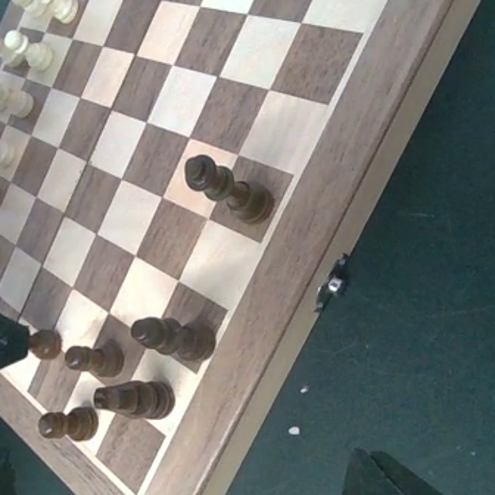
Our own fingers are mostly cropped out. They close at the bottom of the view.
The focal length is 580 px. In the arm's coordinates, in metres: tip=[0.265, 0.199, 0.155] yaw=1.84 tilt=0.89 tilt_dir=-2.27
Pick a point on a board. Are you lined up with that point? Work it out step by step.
Board: pixel (285, 55)
Going straight down, the gripper lands at: (413, 452)
Error right in the picture ≈ -0.029 m
Error up in the picture ≈ 0.163 m
Picture right, in the arm's axes = (cos(yaw), sin(yaw)) = (cos(1.84), sin(1.84)) = (-0.266, 0.964)
Picture up, in the arm's axes = (-sin(yaw), cos(yaw)) = (-0.964, -0.266)
Move = error right * picture right + error up * picture up = -0.029 * (-0.266, 0.964) + 0.163 * (-0.964, -0.266) = (-0.149, -0.071) m
Goal = tip + move = (0.265, 0.199) + (-0.149, -0.071) = (0.116, 0.128) m
Distance to move = sqrt((-0.149)^2 + (-0.071)^2) = 0.165 m
Lined up (within 0.02 m)? 0.165 >= 0.02, so no
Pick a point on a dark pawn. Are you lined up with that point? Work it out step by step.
Dark pawn: pixel (249, 201)
Going straight down, the gripper lands at: (413, 452)
Error right in the picture ≈ -0.042 m
Error up in the picture ≈ 0.096 m
Picture right, in the arm's axes = (cos(yaw), sin(yaw)) = (cos(1.84), sin(1.84)) = (-0.266, 0.964)
Picture up, in the arm's axes = (-sin(yaw), cos(yaw)) = (-0.964, -0.266)
Move = error right * picture right + error up * picture up = -0.042 * (-0.266, 0.964) + 0.096 * (-0.964, -0.266) = (-0.081, -0.066) m
Goal = tip + move = (0.265, 0.199) + (-0.081, -0.066) = (0.184, 0.133) m
Distance to move = sqrt((-0.081)^2 + (-0.066)^2) = 0.104 m
Lined up (within 0.02 m)? 0.104 >= 0.02, so no
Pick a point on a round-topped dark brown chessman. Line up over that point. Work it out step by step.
Round-topped dark brown chessman: pixel (164, 335)
Going straight down, the gripper lands at: (413, 452)
Error right in the picture ≈ -0.071 m
Error up in the picture ≈ 0.043 m
Picture right, in the arm's axes = (cos(yaw), sin(yaw)) = (cos(1.84), sin(1.84)) = (-0.266, 0.964)
Picture up, in the arm's axes = (-sin(yaw), cos(yaw)) = (-0.964, -0.266)
Move = error right * picture right + error up * picture up = -0.071 * (-0.266, 0.964) + 0.043 * (-0.964, -0.266) = (-0.023, -0.080) m
Goal = tip + move = (0.265, 0.199) + (-0.023, -0.080) = (0.242, 0.119) m
Distance to move = sqrt((-0.023)^2 + (-0.080)^2) = 0.083 m
Already lined up (within 0.02 m)? 0.083 >= 0.02, so no
